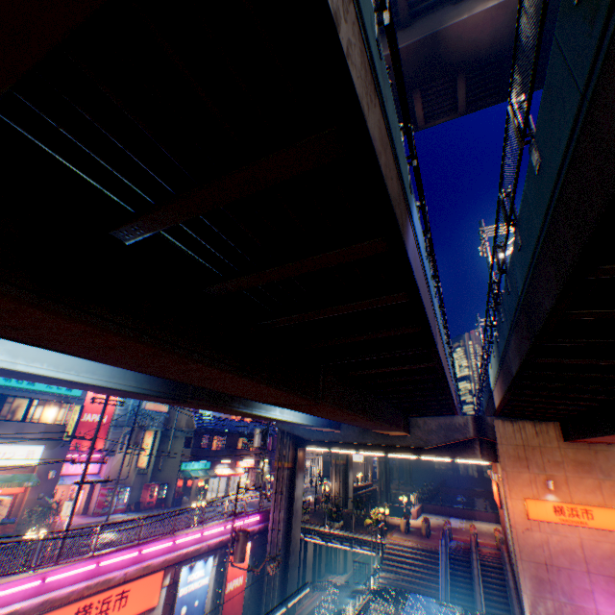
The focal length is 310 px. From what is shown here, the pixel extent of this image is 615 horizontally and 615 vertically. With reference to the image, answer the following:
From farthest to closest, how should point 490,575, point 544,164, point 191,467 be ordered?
point 191,467, point 490,575, point 544,164

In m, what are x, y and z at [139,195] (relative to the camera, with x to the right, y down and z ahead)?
(-2.16, -1.44, 3.97)

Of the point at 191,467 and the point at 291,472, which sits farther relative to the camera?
the point at 191,467

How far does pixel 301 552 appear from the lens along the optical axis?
2928 centimetres

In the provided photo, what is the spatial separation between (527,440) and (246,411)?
1776cm

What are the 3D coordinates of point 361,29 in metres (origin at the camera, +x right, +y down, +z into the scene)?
(0.54, -2.77, 3.06)

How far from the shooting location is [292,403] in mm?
9664

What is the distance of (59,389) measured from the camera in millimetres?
23141

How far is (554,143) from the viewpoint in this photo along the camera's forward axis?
4477 millimetres

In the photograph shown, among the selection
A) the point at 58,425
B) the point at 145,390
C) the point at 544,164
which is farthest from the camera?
the point at 58,425

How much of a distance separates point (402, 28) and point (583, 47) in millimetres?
14608

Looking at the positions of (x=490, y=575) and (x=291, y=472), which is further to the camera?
(x=291, y=472)

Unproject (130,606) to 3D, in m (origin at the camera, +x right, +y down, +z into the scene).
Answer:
(-8.92, 15.07, 15.48)

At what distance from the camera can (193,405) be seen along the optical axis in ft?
41.6

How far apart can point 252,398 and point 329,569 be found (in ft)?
121

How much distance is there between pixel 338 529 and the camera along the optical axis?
2630cm

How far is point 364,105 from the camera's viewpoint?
275cm

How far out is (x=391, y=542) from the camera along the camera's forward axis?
2402cm

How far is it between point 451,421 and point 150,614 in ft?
69.4

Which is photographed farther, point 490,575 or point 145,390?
point 490,575

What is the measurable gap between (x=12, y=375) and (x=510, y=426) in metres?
24.9

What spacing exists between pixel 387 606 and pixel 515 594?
25.4 ft

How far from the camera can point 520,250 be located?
7.32 m
